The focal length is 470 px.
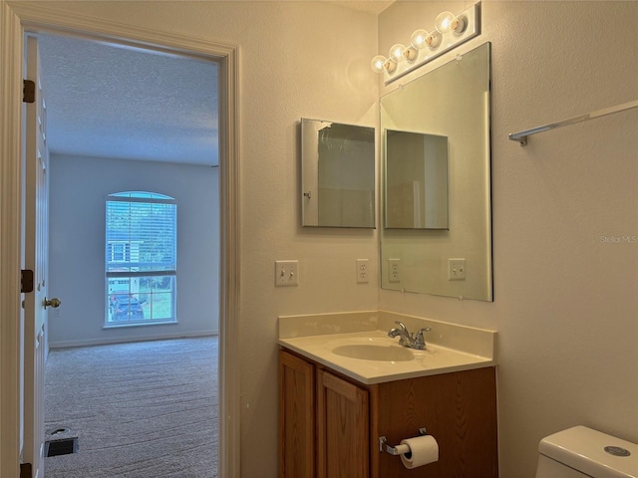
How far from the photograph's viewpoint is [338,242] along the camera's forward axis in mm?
2199

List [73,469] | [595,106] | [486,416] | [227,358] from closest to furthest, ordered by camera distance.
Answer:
[595,106] → [486,416] → [227,358] → [73,469]

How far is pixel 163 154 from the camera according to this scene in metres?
5.65

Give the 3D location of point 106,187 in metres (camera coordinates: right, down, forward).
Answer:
(-2.63, -0.63, 5.82)

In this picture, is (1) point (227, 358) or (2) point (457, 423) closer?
(2) point (457, 423)

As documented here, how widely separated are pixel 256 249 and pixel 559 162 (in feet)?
3.89

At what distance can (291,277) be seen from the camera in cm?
209

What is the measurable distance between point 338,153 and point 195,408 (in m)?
2.27

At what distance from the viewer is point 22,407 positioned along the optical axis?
1.77 m

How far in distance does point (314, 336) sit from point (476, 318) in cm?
71

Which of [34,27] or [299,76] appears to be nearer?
[34,27]

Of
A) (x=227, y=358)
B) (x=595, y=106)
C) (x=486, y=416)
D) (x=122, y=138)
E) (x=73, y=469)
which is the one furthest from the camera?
(x=122, y=138)

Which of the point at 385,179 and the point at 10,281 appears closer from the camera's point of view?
the point at 10,281

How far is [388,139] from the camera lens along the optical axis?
2250 millimetres

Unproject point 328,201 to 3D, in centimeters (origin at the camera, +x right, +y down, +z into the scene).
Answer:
(4, -17, 216)

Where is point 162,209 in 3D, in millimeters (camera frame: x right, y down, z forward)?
(-2039, -384, 6172)

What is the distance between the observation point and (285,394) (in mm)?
1979

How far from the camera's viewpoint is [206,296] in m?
6.39

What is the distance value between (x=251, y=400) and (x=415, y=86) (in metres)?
1.54

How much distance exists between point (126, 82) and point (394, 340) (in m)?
2.50

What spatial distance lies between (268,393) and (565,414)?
1.15m

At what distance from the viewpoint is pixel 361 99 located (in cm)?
227

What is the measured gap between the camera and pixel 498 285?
1681 mm
